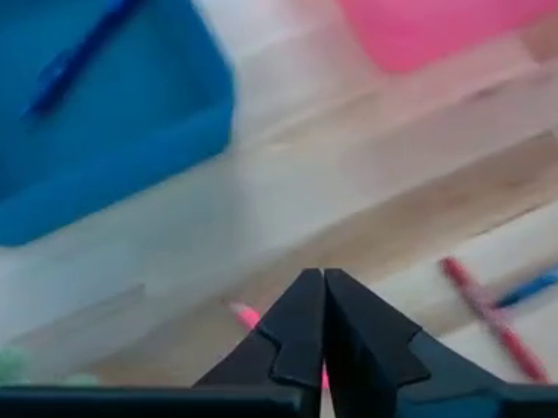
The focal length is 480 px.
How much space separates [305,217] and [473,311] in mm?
115

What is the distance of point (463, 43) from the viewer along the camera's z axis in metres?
0.328

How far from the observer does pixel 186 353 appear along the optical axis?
0.280 metres

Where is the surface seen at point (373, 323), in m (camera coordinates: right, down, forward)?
(0.015, 0.019, 0.078)

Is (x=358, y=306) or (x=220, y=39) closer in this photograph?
(x=358, y=306)

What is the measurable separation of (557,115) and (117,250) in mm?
301

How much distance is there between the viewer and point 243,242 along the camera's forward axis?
0.298 metres

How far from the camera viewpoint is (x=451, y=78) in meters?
0.325

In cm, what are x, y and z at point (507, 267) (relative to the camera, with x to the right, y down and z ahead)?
(13.9, 3.5, 28.7)

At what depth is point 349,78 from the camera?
0.327 metres

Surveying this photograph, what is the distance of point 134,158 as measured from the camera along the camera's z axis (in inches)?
10.10

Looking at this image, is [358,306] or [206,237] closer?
[358,306]

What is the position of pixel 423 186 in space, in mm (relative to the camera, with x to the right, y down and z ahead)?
(92, -15, 304)

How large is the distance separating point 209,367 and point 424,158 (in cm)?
18.7

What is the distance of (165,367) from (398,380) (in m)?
0.243

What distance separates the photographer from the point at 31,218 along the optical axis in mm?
267

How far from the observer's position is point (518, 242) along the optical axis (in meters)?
0.291

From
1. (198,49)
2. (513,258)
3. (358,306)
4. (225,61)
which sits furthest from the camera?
(198,49)

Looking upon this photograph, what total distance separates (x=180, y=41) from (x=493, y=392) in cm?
34.1

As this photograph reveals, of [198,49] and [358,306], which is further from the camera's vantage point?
[198,49]

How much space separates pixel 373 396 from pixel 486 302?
24.3 centimetres

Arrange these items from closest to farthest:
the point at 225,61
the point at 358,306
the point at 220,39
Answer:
the point at 358,306
the point at 225,61
the point at 220,39

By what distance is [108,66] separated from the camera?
1.100 ft
